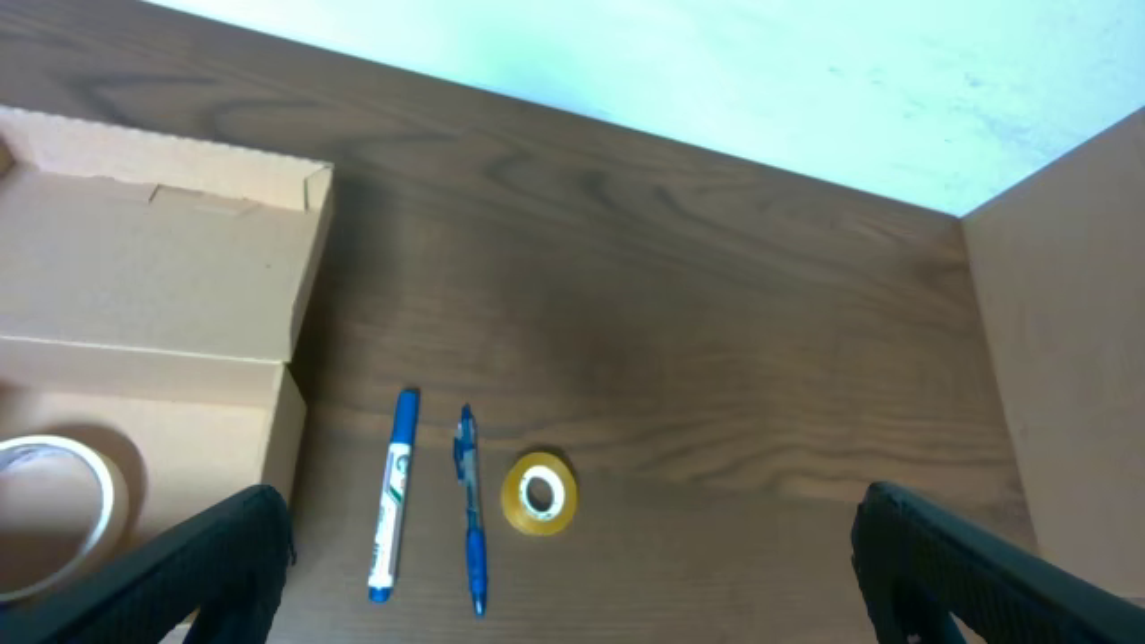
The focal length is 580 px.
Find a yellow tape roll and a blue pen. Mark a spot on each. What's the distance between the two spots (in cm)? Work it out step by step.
Yellow tape roll: at (542, 521), depth ≈ 41.4 cm
Blue pen: at (390, 508), depth ≈ 39.3 cm
Gap in the image plane ≈ 10.4 cm
Depth gap = 41.4 - 39.3 = 2.1 cm
Distance = √(gap in the image plane² + depth gap²) = √(10.4² + 2.1²) = 10.6 cm
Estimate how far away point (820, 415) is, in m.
0.53
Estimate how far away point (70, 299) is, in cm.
31.8
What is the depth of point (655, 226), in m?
0.56
